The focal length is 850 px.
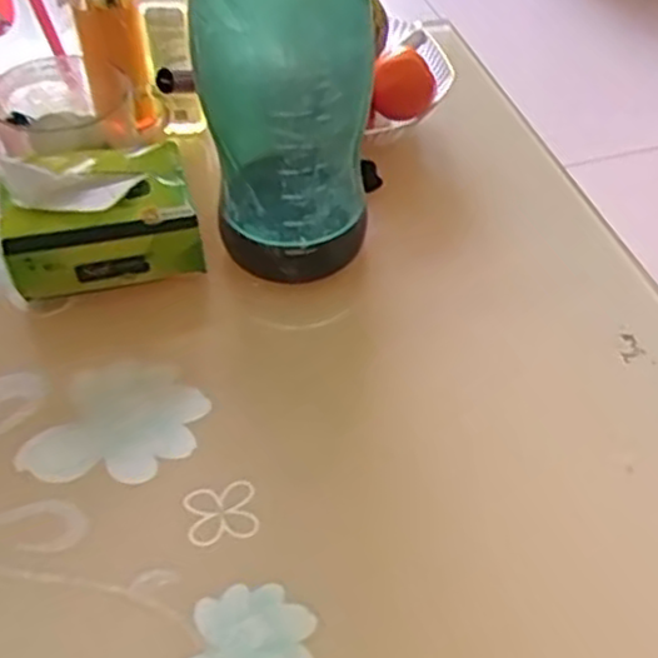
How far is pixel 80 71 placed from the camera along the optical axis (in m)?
0.67

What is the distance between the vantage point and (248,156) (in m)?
0.52

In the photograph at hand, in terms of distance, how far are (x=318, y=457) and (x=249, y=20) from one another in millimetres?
317

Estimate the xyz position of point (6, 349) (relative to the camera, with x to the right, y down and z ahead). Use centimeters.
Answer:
(-19.4, 1.2, 55.2)

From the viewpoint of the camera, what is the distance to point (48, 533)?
1.550ft

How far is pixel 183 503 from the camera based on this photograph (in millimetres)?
481

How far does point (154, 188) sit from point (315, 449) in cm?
22.1

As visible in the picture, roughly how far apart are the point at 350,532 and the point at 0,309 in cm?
29.2

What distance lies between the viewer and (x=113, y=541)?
468mm

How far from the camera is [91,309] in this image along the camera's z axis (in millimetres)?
581

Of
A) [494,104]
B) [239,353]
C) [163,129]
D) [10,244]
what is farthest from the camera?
[494,104]

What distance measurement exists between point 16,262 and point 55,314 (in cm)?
4.6

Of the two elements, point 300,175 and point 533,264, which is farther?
point 533,264

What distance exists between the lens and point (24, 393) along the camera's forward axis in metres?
0.53

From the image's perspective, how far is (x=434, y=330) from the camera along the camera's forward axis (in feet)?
2.21

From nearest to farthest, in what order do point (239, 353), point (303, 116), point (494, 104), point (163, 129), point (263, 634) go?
1. point (263, 634)
2. point (303, 116)
3. point (239, 353)
4. point (163, 129)
5. point (494, 104)

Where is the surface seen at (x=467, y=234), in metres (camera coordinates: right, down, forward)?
(0.119, -0.081, 0.721)

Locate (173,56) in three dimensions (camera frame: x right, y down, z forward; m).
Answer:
(-0.113, -0.201, 0.648)

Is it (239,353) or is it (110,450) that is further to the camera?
(239,353)

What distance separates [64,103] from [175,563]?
0.43 meters

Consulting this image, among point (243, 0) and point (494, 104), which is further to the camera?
point (494, 104)

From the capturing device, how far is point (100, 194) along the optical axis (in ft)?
1.82

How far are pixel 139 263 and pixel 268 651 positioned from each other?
0.852 feet
